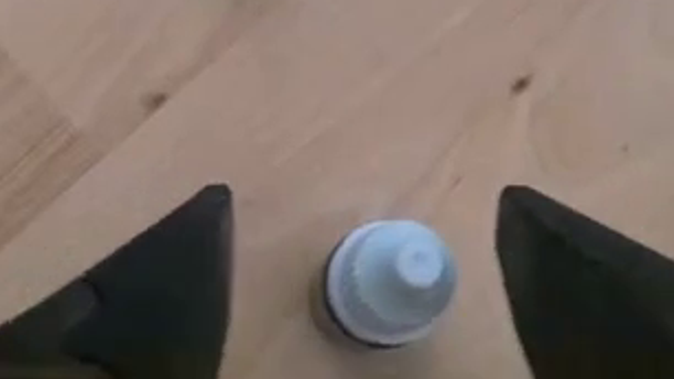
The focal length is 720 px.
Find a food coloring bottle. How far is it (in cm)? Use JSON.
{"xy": [386, 285], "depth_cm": 9.6}
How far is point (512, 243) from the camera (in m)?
0.102
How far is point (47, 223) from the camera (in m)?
0.136
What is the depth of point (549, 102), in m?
0.152
